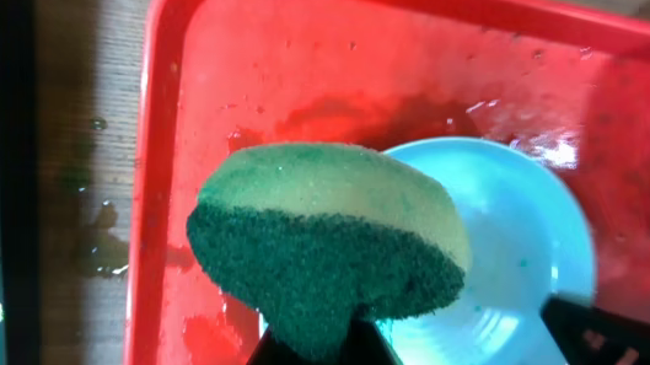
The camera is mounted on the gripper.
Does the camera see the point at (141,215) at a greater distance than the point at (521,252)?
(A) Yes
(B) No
(B) No
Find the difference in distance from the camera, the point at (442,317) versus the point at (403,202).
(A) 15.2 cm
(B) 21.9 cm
(A) 15.2 cm
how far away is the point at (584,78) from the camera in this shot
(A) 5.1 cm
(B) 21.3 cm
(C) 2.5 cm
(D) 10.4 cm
(B) 21.3 cm
